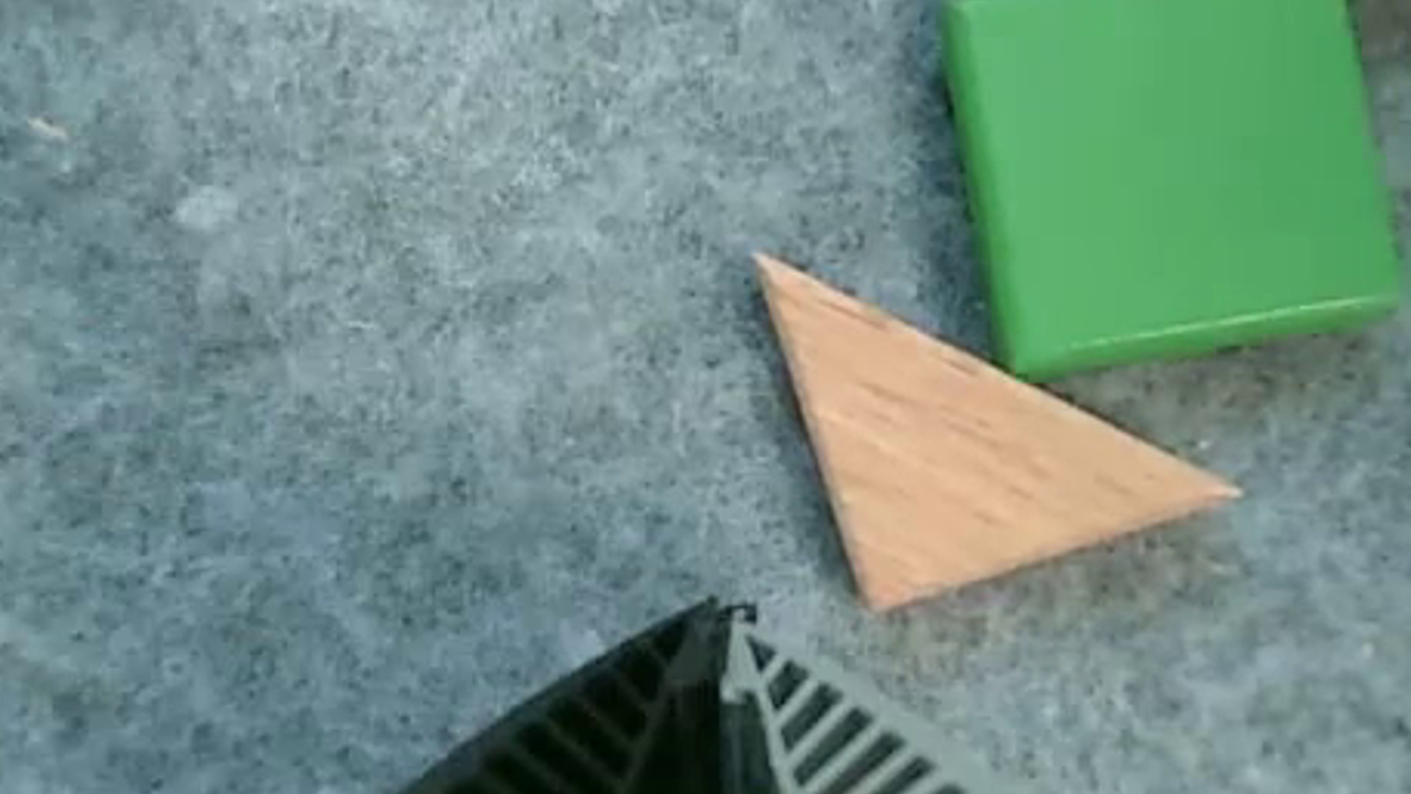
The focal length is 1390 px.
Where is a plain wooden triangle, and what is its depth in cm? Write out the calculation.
Position in the image: (971, 452)
Opposite edges: (881, 611), (998, 373)
Size in pixels = sqrt((998 - 881)^2 + (611 - 373)^2) = 265 px
Actual size: about 2.4 cm
Depth = focal length * actual size / size in pixels = 1390 * 2.4 / 265 = 12.6 cm
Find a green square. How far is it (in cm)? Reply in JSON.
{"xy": [1168, 156], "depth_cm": 12.6}
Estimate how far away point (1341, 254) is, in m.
0.125
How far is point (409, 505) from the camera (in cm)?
13.7
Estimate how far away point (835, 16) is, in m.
0.138
